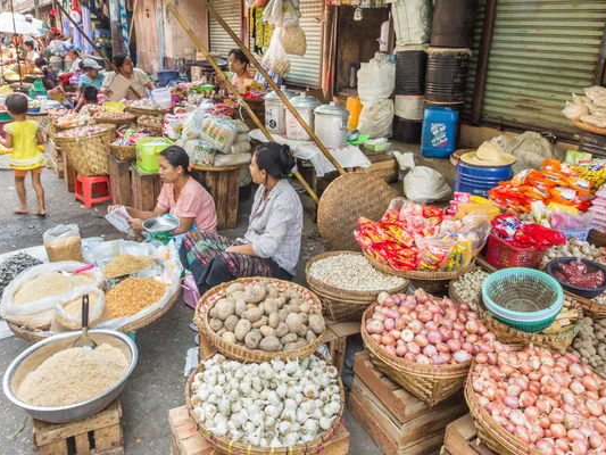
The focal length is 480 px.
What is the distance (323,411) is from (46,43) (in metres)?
24.2

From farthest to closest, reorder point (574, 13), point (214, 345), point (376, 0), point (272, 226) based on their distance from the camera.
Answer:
point (376, 0) > point (574, 13) > point (272, 226) > point (214, 345)

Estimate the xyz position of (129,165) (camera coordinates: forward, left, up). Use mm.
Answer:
(5326, 1921, 684)

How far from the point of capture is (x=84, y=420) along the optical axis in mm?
2319

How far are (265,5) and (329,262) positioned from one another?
5.19 m

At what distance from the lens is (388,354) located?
2316 millimetres

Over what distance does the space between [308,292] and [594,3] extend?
4.04 metres

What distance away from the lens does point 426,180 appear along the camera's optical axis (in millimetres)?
5079

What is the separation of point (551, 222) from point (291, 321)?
217 centimetres

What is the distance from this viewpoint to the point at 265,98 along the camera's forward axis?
519 centimetres

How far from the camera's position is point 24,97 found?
510 cm

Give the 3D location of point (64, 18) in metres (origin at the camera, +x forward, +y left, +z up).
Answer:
(23.41, 11.60, 10.14)

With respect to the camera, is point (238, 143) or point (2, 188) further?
point (2, 188)

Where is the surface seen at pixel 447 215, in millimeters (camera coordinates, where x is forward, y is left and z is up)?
(3549, -1061, 88)

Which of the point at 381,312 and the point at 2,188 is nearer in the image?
the point at 381,312

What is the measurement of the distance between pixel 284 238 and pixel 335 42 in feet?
16.8

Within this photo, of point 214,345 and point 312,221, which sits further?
point 312,221

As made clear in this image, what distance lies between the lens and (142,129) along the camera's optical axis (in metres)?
5.83

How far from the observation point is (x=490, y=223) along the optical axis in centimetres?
332

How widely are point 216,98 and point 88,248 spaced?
11.6 feet

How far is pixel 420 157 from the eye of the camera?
5.67 m

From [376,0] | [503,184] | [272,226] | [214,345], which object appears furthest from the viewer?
[376,0]

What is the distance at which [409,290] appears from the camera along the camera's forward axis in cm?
325
